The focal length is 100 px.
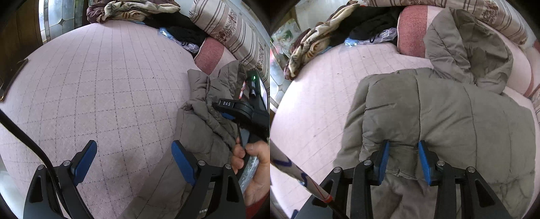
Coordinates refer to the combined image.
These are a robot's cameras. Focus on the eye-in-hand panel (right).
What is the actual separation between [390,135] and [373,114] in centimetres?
3.1

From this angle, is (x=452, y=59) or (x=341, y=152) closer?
(x=341, y=152)

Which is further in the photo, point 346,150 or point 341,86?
point 341,86

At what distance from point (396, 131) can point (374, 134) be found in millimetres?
24

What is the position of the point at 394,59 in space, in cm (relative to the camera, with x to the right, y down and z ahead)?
(-2.8, -17.6, 29.0)

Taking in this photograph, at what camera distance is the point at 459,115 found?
0.114m

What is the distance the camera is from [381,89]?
0.124 metres

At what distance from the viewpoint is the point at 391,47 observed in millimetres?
328

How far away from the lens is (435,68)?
0.215 meters

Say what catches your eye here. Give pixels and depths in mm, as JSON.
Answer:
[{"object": "grey-brown padded hooded jacket", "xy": [447, 104], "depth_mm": 119}, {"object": "pink checked bed cover", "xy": [320, 94], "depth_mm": 215}]

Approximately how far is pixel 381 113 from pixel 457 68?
18.9cm

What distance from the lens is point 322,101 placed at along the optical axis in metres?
0.204

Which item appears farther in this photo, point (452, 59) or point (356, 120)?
point (452, 59)

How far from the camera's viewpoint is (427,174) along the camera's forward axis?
7.1cm

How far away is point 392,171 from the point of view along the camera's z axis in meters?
0.105

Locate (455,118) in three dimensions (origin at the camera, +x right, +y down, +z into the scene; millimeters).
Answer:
(62, 3, 113)

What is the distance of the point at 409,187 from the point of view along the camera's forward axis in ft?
0.327

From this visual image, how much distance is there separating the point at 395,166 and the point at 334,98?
8.31 inches
